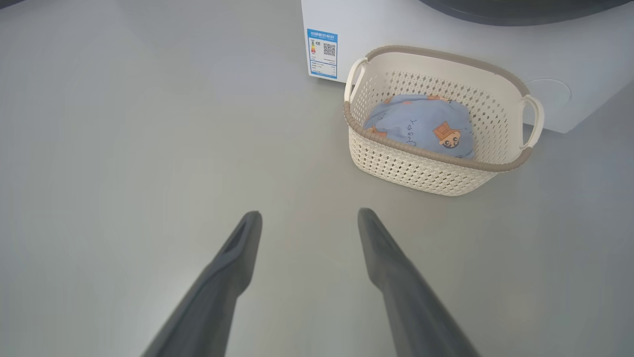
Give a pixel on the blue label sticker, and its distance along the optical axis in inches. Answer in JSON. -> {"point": [321, 53], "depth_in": 20.4}
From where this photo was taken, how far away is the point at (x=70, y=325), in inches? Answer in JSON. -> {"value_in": 14.7}
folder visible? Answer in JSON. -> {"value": false}
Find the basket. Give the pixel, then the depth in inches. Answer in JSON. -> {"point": [411, 169], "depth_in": 15.2}
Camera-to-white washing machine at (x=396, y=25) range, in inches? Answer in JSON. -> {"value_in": 16.3}
